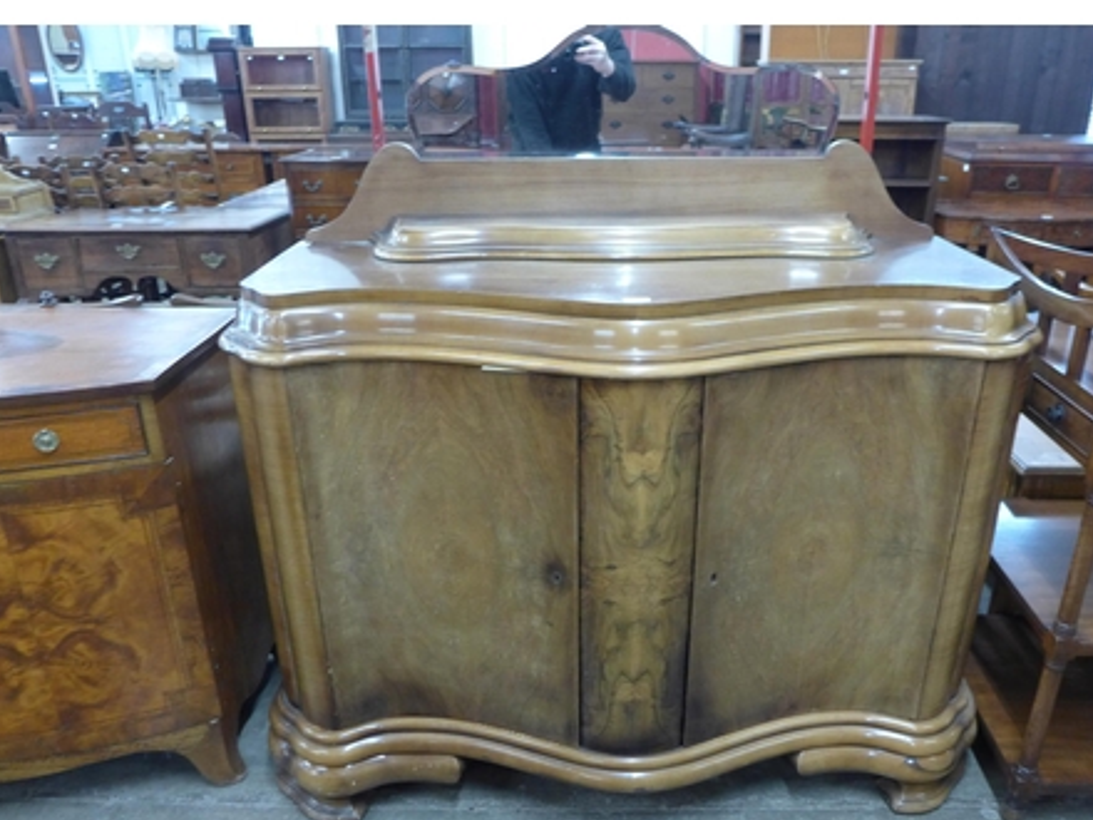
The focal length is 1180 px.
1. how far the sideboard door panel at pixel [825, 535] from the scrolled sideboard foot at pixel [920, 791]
2.0 ft
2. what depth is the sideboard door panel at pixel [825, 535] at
6.7 ft
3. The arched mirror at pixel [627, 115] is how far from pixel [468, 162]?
1.0 ft
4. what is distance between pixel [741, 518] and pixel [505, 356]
1.6 ft
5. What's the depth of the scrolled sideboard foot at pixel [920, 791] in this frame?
7.4 ft
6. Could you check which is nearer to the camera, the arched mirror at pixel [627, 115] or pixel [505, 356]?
Pixel [505, 356]
